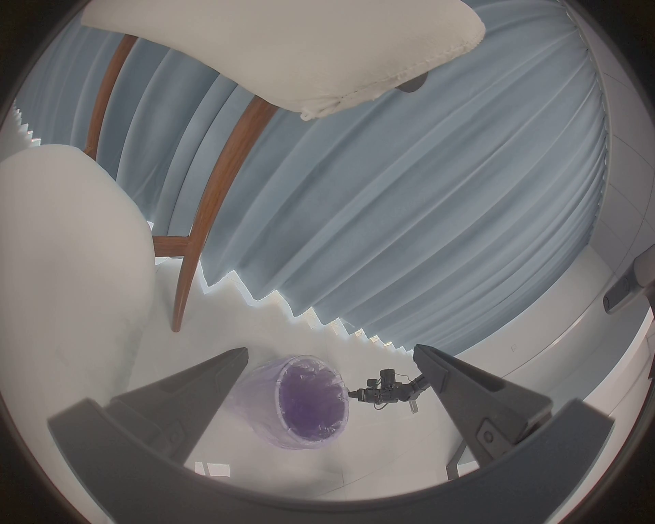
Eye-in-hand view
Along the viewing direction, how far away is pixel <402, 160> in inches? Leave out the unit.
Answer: 15.4
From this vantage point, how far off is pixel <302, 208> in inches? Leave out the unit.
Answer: 21.0
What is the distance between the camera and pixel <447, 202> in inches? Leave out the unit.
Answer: 21.7
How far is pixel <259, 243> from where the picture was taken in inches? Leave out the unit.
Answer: 24.9
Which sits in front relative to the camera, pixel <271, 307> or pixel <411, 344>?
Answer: pixel <271, 307>
